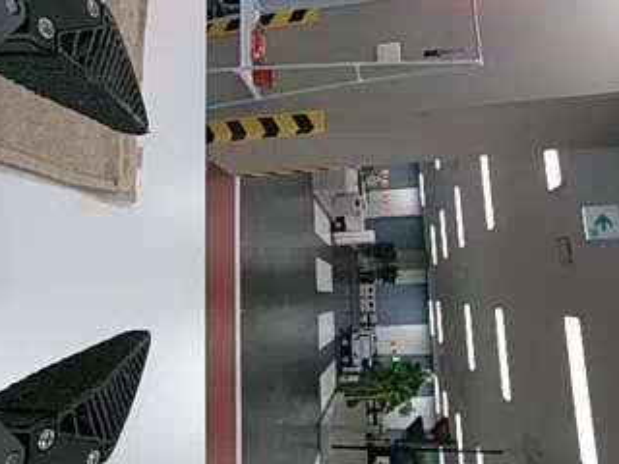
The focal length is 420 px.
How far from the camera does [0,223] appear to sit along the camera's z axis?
30.7 cm

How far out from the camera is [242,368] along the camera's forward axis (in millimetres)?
3233

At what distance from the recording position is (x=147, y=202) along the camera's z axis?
497 millimetres

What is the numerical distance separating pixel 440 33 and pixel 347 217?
724.2 centimetres

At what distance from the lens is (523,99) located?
204.7cm

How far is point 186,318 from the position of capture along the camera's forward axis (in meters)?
0.572

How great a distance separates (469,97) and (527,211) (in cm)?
318.5

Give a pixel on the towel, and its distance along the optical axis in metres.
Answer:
(49,132), 0.347 metres

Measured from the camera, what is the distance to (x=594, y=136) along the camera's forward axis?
2494mm

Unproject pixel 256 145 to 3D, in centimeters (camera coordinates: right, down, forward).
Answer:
(-31.5, -50.9, 248.3)

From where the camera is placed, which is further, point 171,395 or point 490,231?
point 490,231

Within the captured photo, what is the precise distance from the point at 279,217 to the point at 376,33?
8.717ft

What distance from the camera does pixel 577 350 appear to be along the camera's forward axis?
3581 mm

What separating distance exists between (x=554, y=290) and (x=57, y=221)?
4.589 metres

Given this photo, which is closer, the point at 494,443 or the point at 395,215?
the point at 494,443

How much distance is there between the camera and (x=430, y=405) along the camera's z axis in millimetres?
11292

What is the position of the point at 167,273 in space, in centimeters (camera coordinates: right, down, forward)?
(-17.9, 5.2, 53.1)

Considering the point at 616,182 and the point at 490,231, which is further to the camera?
the point at 490,231
